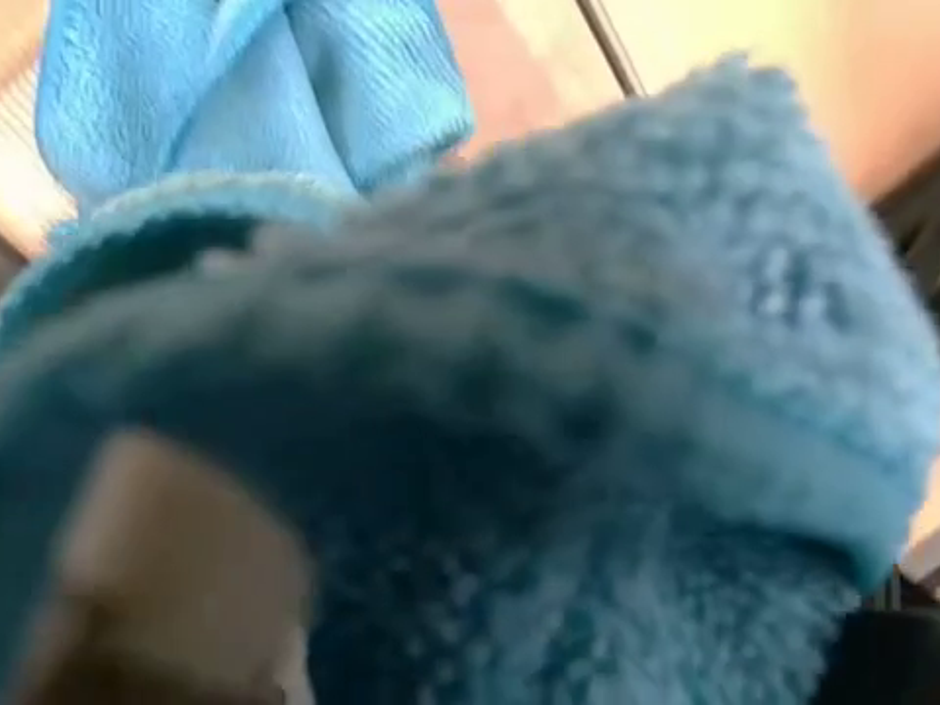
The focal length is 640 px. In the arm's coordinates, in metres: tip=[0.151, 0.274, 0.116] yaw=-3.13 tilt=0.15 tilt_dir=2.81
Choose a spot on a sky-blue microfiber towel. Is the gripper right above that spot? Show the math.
Sky-blue microfiber towel: at (568, 392)
Going straight down, the gripper lands at: (361, 268)
Offset right in the picture ≈ -0.001 m
Offset up in the picture ≈ 0.035 m (as if seen from straight overhead; perspective puts the point's pixel below the landing spot)
Picture right, in the arm's axes = (cos(yaw), sin(yaw)) = (cos(-3.13), sin(-3.13)) = (-1.000, -0.012)
Picture up, in the arm's axes = (-sin(yaw), cos(yaw)) = (0.012, -1.000)
Move = offset right · picture right + offset up · picture up = -0.001 · (-1.000, -0.012) + 0.035 · (0.012, -1.000) = (0.001, -0.035) m
New position = tip + move = (0.151, 0.274) + (0.001, -0.035) = (0.152, 0.239) m
Length of the move = √(0.001² + (-0.035)²) = 0.035 m
Lined up (within 0.02 m)? 0.035 ≥ 0.02, so no
